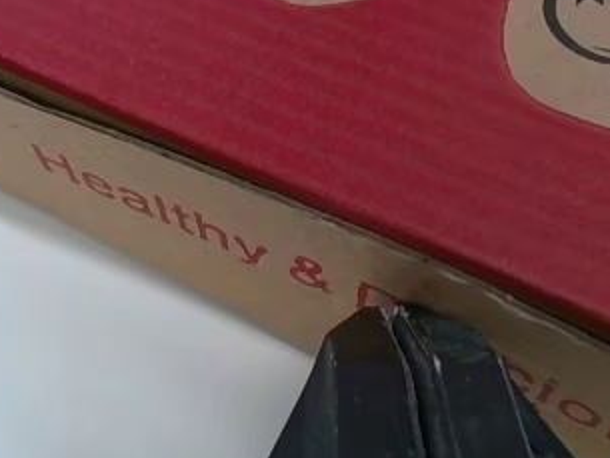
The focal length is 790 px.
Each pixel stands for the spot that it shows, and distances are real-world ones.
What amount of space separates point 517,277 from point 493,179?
0.042ft

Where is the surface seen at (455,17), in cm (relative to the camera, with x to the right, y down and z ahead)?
(2.0, -2.7, 10.3)

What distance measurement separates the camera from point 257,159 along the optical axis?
0.094 m

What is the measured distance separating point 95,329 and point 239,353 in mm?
27

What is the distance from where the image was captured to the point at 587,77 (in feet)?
0.317

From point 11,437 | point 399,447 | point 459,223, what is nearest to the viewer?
point 399,447

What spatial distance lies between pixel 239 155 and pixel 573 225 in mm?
39

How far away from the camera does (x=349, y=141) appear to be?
94 mm

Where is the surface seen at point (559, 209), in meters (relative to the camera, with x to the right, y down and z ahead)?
(0.028, -0.002, 0.088)

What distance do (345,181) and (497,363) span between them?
28 millimetres

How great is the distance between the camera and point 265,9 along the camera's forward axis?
4.20 inches

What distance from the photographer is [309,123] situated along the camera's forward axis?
0.316ft

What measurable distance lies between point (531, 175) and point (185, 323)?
7.3cm

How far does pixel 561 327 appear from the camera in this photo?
83 mm

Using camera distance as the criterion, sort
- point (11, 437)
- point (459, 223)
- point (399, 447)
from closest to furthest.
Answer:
1. point (399, 447)
2. point (459, 223)
3. point (11, 437)

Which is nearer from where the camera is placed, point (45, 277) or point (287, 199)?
point (287, 199)

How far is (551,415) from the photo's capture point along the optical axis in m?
0.095

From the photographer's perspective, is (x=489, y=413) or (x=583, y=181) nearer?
(x=489, y=413)

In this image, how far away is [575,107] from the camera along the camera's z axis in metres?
0.095

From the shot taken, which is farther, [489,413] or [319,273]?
[319,273]

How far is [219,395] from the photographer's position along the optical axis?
13.4 cm

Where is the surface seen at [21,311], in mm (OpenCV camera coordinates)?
(-52, 15, 145)
